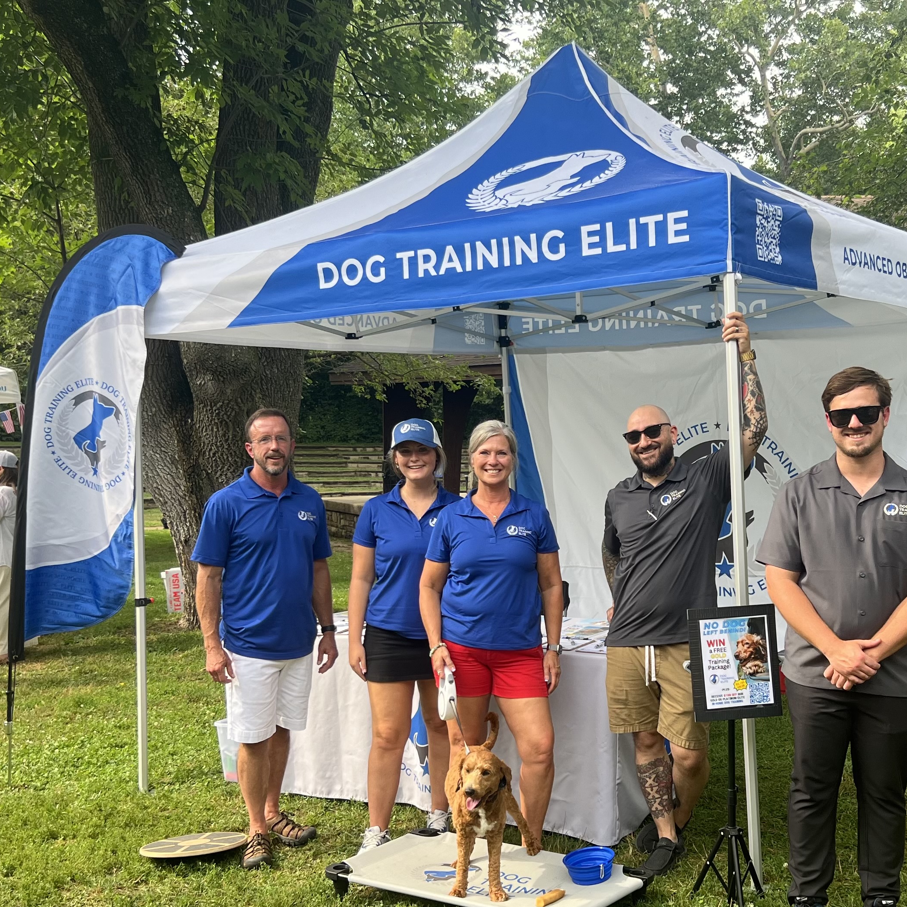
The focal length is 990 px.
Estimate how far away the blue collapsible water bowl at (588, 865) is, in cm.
341.0
